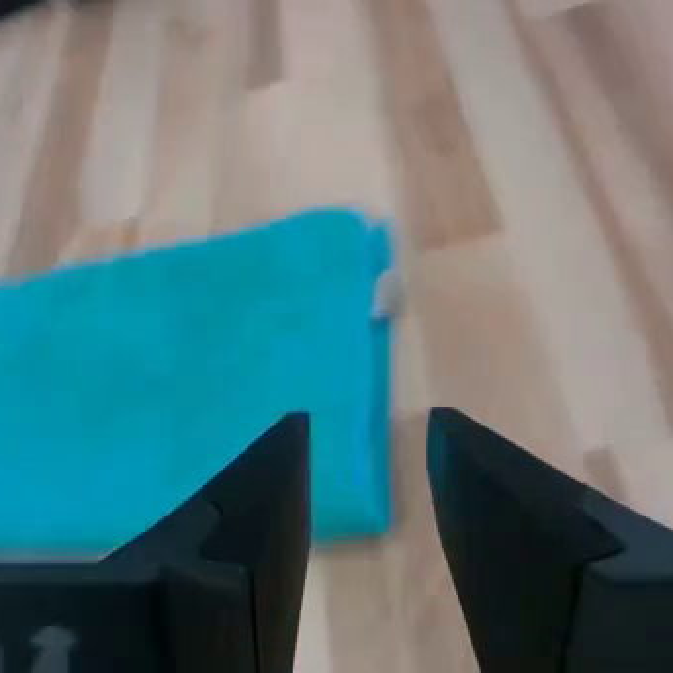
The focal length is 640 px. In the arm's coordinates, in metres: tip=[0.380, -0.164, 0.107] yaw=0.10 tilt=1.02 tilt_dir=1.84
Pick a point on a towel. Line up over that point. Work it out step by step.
Towel: at (108, 400)
Going straight down, the gripper lands at: (434, 600)
Gap right in the picture ≈ -0.127 m
Gap up in the picture ≈ 0.086 m
Picture right, in the arm's axes = (cos(yaw), sin(yaw)) = (cos(0.10), sin(0.10)) = (0.995, 0.100)
Picture up, in the arm's axes = (-sin(yaw), cos(yaw)) = (-0.100, 0.995)
Move = gap right · picture right + gap up · picture up = -0.127 · (0.995, 0.100) + 0.086 · (-0.100, 0.995) = (-0.135, 0.073) m
New position = tip + move = (0.380, -0.164) + (-0.135, 0.073) = (0.245, -0.091) m
Length of the move = √((-0.135)² + 0.073²) = 0.153 m
Lined up before moving (within 0.02 m)? 0.153 ≥ 0.02, so no
